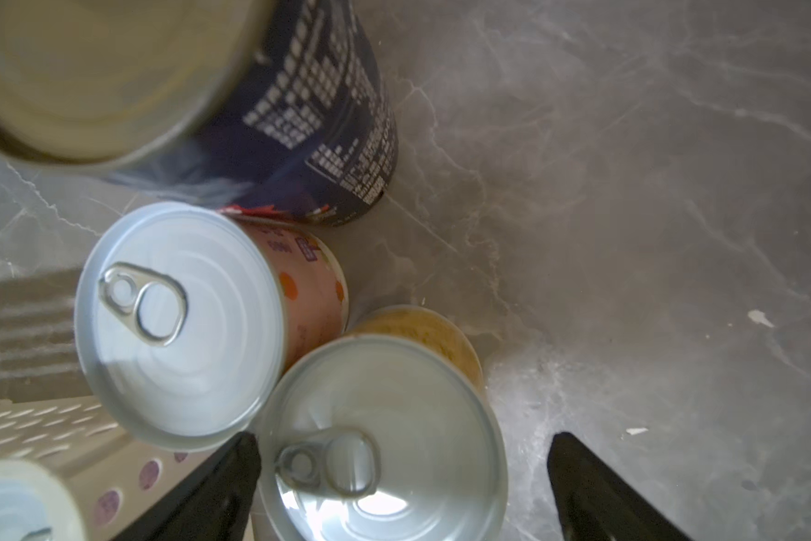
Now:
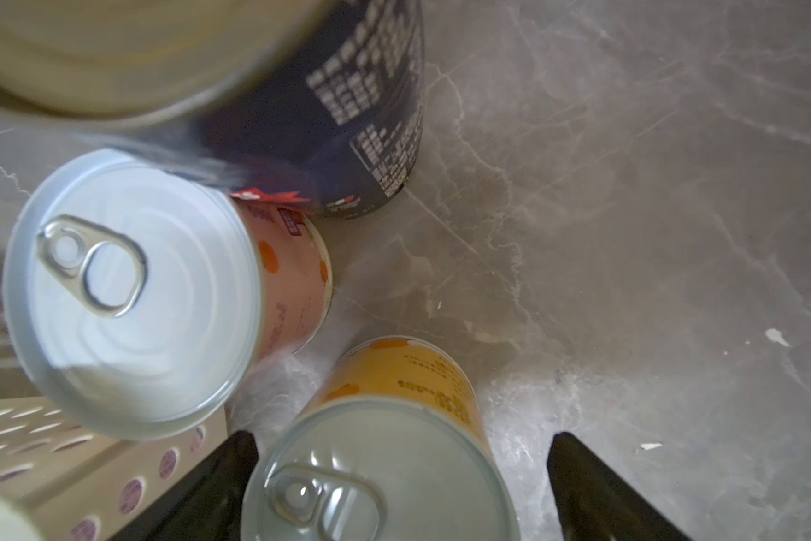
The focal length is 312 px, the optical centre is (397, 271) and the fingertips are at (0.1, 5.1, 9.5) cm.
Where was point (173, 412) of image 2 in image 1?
[212, 427]
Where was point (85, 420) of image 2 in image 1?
[140, 434]
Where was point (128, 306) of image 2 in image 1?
[173, 336]
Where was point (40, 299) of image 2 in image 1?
[103, 333]
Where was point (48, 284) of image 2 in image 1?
[108, 321]
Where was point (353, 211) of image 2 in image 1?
[335, 218]
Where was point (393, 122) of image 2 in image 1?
[348, 140]
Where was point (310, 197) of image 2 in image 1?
[287, 209]
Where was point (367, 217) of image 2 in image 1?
[354, 224]
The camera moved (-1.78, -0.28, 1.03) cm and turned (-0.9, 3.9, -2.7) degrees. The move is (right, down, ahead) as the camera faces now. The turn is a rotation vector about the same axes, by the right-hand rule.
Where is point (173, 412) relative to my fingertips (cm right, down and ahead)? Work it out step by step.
Same point in image 1: (212, 427)
Lens distortion: small
With the camera's turn undone = (212, 427) rotated by (0.9, -3.9, 2.7) degrees = (176, 418)
Parallax in y = 418 - 412 = 6 px, too small to triangulate
Estimated depth ≈ 9.0 cm
Right of the camera ≈ -6.5 cm
Down from the camera ≈ 3.8 cm
Offset = (right, down, depth) - fingertips = (-6.5, 3.8, 9.0) - (0.1, 5.1, 9.5) = (-6.6, -1.3, -0.5) cm
Between the fingers? no
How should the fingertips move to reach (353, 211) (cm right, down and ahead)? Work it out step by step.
Same point in image 1: (335, 218)
Lens distortion: small
With the camera's turn undone = (335, 218) rotated by (0.9, -3.9, 2.7) degrees = (315, 209)
Parallax in x = 315 - 353 = -38 px
Pixels from centre = 315 - 397 = -82 px
Depth = (focal length × move right - pixels from centre × move ahead) / parallax = (312 × (-1.78) - (-82) × 1.03) / (-38) = (-555.36 - (-84.46)) / (-38) = -470.9 / (-38) = 12.4 cm
Right of the camera ≈ -1.8 cm
Down from the camera ≈ -2.2 cm
Offset = (right, down, depth) - fingertips = (-1.8, -2.2, 12.4) - (0.1, 5.1, 9.5) = (-1.9, -7.3, 2.9) cm
Between the fingers? no
